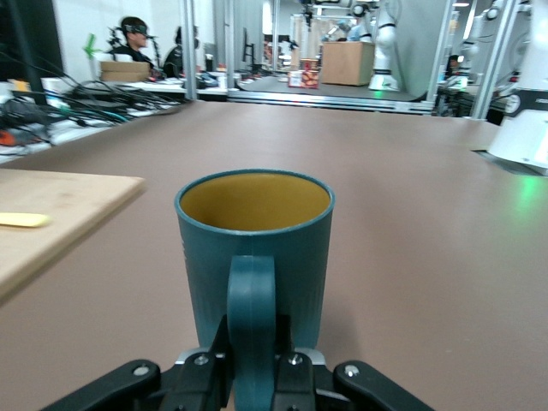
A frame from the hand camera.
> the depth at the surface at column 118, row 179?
471 mm
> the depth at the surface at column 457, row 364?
221 mm
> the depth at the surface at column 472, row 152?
792 mm
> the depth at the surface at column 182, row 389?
95 mm
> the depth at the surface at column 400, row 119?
1223 mm
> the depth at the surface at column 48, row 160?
586 mm
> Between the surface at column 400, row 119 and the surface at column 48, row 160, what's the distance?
1101 mm
